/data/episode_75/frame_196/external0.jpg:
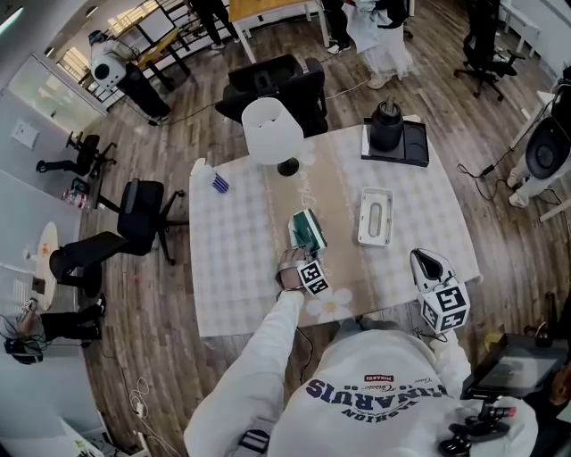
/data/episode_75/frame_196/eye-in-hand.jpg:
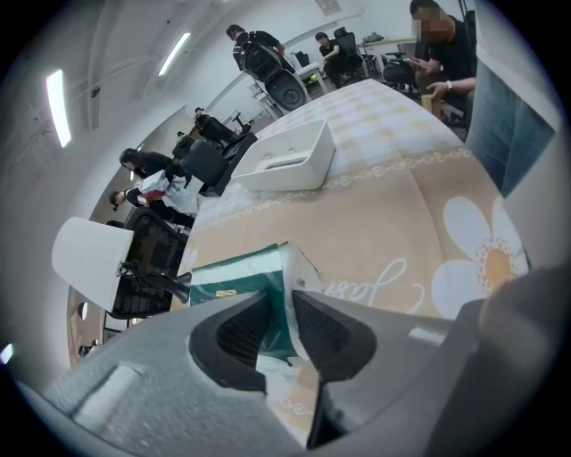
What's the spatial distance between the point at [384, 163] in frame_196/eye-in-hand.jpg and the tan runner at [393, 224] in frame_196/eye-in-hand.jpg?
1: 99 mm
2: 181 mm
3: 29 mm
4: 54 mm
1
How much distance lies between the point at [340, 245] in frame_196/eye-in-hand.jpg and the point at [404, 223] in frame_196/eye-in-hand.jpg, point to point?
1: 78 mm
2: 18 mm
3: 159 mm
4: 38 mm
1
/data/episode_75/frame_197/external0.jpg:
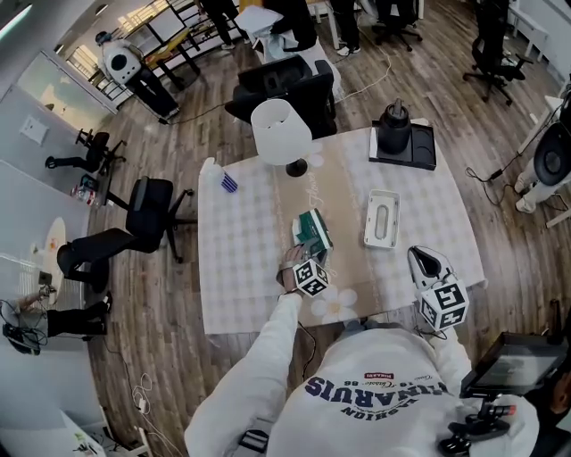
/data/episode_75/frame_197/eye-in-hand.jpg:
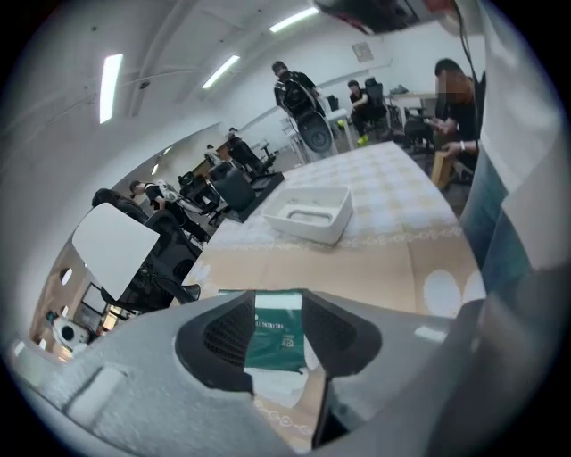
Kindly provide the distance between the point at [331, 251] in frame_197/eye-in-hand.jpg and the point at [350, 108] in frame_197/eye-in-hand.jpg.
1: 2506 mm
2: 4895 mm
2
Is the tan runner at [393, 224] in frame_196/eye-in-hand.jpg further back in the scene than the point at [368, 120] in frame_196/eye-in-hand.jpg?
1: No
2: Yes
1
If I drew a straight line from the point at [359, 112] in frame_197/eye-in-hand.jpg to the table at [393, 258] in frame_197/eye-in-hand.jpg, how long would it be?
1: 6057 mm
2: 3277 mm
2
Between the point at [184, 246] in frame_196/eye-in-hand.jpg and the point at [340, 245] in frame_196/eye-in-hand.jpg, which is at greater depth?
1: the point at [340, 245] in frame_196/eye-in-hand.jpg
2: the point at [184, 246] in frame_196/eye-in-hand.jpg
2
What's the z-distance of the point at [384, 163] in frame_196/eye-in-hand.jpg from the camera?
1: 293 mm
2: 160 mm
2
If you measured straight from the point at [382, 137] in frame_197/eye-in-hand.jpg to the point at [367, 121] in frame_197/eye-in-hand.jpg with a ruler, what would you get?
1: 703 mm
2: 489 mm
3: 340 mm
2
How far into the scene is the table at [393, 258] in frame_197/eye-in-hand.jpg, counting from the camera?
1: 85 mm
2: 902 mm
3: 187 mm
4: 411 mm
3
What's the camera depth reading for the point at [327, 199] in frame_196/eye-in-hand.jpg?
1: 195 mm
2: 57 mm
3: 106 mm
1
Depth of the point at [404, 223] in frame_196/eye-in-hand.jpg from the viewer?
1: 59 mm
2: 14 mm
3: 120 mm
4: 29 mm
3
